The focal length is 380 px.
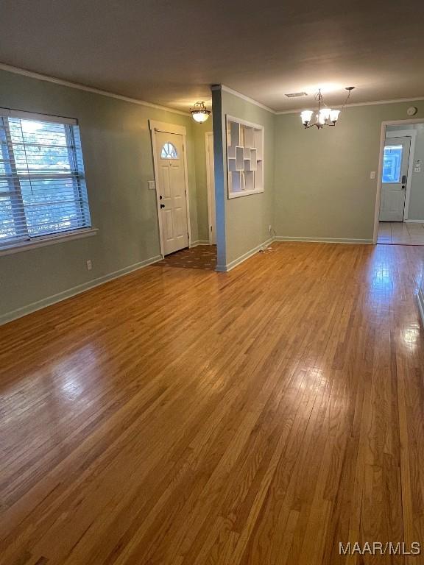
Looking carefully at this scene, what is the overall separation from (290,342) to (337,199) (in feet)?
16.0

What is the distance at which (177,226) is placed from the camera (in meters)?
7.05

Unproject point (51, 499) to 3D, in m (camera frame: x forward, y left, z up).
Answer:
(1.73, 0.74, -1.00)

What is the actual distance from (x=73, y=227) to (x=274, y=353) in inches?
121

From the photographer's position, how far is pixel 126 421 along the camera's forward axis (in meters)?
2.26

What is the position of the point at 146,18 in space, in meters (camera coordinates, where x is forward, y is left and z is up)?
(2.60, 0.46, 1.83)

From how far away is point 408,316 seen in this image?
3705mm

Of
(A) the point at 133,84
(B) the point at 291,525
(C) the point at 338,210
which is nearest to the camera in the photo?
(B) the point at 291,525

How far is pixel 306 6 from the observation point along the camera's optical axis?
8.13 ft

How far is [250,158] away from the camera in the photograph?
6422 millimetres

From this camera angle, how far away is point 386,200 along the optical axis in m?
9.66

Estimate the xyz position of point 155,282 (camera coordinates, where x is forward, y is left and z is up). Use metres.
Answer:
(5.25, 0.79, 0.01)

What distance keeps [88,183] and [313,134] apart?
4.48 metres

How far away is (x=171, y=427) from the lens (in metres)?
2.20

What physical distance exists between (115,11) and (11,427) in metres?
2.73

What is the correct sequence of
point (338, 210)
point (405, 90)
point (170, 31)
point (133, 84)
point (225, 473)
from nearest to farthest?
1. point (225, 473)
2. point (170, 31)
3. point (133, 84)
4. point (405, 90)
5. point (338, 210)

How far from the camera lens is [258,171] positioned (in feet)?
22.4

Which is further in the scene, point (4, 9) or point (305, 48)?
point (305, 48)

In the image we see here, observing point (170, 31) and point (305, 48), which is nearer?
point (170, 31)

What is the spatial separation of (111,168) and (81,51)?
197 centimetres

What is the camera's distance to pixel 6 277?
390 cm

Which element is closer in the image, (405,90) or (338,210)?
(405,90)

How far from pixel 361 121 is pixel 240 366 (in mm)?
5810
